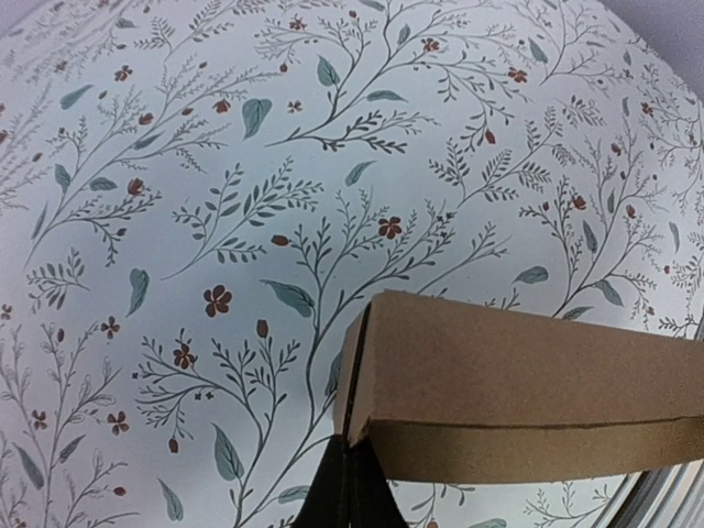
Let me know the depth of the surface at <94, 449>.
Answer: 163 millimeters, roughly.
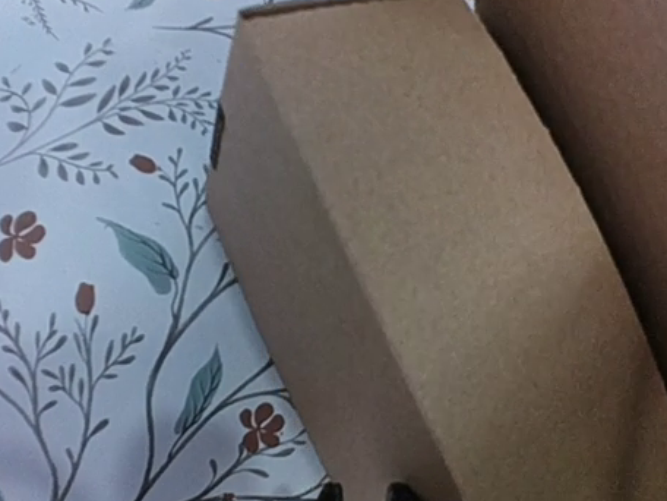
Let me know the depth of the surface at <316, 208>.
Answer: 80 millimeters, roughly.
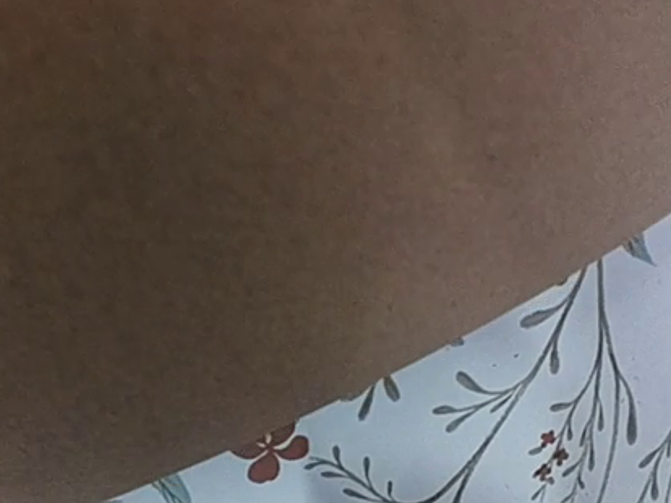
Let me know the depth of the surface at <606, 338>.
Answer: 117 millimeters, roughly.
